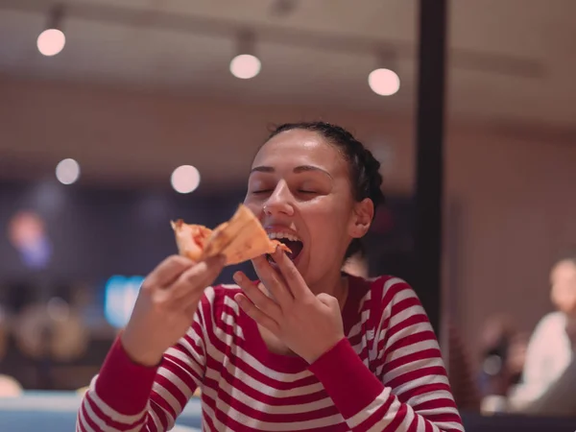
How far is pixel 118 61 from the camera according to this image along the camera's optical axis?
5738 mm

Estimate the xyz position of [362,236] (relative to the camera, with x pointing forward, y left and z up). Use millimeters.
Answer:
(1239, -124, -34)

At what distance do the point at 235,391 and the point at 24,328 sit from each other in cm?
538

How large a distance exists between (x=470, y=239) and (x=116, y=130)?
347 centimetres

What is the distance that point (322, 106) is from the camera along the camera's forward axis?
664cm

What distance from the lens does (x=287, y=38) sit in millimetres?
5078

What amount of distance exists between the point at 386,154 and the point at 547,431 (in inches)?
219

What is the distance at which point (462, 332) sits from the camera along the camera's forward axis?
274 inches

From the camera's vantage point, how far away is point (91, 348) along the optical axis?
20.4ft

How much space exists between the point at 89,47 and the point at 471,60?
9.07 ft

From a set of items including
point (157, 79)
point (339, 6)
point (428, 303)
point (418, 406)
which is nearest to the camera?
point (418, 406)

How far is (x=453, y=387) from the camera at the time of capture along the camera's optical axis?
217cm

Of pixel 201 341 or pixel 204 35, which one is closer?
pixel 201 341

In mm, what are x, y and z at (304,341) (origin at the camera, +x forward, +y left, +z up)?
(946, -21, -160)

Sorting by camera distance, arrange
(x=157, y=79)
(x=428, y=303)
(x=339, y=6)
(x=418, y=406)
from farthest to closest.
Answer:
(x=157, y=79) → (x=339, y=6) → (x=428, y=303) → (x=418, y=406)

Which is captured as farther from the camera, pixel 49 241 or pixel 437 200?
pixel 49 241

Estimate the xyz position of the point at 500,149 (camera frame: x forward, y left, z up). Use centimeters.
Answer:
(722, -207, 65)

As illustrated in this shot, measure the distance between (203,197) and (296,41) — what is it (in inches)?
83.9

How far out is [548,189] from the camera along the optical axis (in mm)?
7246

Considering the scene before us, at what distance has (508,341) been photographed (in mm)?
5496

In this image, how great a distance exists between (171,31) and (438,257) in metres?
3.55

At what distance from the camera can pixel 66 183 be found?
6516 mm

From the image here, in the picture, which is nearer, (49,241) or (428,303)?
(428,303)
